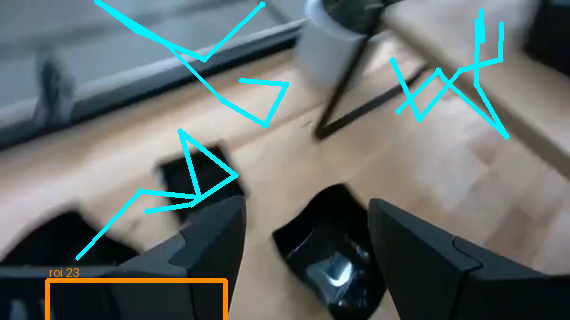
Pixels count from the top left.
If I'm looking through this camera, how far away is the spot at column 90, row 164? About 25.2 cm.
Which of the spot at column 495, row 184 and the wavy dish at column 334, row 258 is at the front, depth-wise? The wavy dish at column 334, row 258.
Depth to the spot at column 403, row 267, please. About 8.2 cm.
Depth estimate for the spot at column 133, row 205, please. About 24.2 cm.
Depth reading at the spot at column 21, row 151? About 24.4 cm.
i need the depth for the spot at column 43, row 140 About 25.3 cm.
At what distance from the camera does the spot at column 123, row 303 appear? About 3.6 cm.
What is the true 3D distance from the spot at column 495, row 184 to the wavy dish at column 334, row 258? About 23.8 cm.
